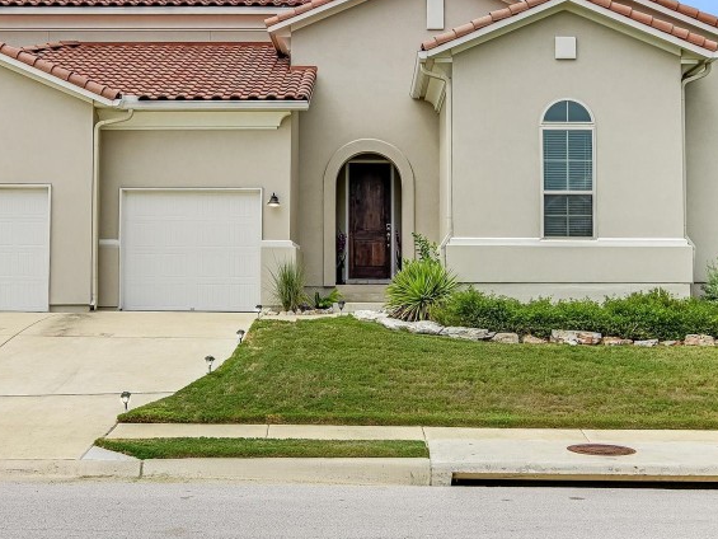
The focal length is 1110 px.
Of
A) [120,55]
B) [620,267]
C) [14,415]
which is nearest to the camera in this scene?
[14,415]

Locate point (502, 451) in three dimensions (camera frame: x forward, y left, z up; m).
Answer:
(9.99, -1.24, -1.58)

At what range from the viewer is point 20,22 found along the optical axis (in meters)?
21.9

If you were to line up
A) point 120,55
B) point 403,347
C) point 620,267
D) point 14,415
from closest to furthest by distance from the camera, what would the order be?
point 14,415 → point 403,347 → point 620,267 → point 120,55

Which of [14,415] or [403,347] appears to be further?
[403,347]

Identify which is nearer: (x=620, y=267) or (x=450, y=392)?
(x=450, y=392)

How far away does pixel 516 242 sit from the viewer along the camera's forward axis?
1678 centimetres

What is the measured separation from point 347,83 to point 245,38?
3.56 metres

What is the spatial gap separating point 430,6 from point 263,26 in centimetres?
381

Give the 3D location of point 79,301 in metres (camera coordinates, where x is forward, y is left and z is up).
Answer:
(17.43, 4.44, -0.52)

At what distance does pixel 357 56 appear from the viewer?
1989cm

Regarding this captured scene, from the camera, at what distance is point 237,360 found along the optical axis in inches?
535

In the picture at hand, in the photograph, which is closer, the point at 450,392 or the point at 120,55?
the point at 450,392

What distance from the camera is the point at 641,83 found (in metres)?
16.8

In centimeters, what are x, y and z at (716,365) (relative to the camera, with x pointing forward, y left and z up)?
(1350, -416, -110)

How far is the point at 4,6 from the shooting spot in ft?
71.1

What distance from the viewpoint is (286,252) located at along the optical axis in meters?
18.0

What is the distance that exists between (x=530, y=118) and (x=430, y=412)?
6811 millimetres

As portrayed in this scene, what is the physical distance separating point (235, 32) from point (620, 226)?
30.9ft

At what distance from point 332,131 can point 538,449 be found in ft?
34.8

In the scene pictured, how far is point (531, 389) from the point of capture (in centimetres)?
1238

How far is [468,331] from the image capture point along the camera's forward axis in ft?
49.7

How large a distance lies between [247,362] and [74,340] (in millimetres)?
3049
